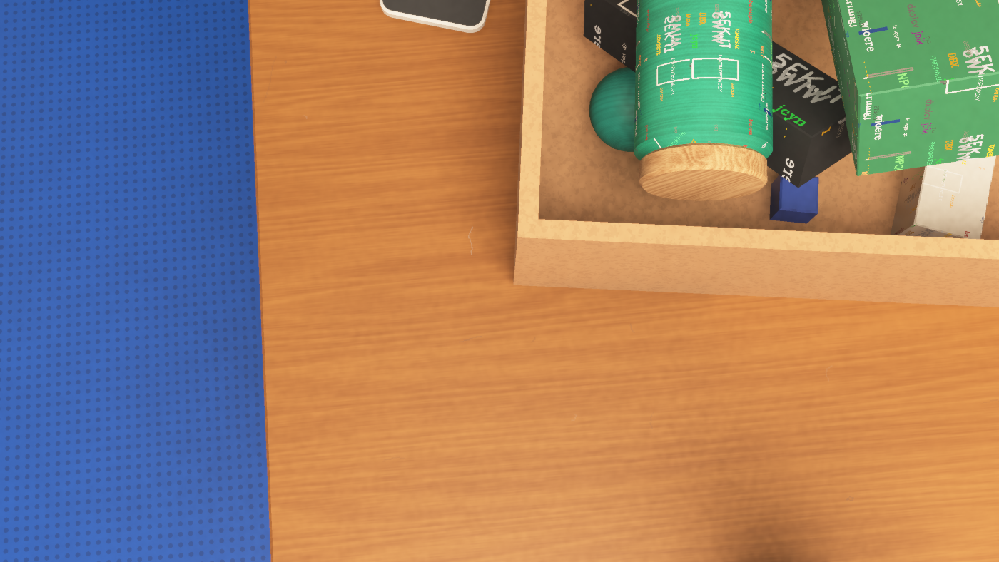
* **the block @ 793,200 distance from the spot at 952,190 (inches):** 4.0
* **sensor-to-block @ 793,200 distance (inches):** 25.9
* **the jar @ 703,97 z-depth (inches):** 21.0
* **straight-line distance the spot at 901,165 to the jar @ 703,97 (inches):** 4.4
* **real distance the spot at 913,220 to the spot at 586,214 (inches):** 8.4
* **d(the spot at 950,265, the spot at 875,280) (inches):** 2.0
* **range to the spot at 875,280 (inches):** 24.2
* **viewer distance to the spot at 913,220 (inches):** 25.2
